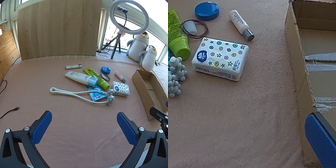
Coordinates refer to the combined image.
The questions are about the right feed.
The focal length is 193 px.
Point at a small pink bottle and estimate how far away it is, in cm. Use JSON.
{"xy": [241, 24], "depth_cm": 34.4}
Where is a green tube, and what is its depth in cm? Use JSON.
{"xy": [173, 32], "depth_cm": 34.7}
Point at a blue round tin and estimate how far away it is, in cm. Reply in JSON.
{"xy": [207, 10], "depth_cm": 38.1}
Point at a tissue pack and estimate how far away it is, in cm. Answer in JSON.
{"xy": [219, 59], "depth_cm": 28.3}
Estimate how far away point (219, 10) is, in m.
0.401
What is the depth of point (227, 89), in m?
0.283
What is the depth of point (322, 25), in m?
0.338
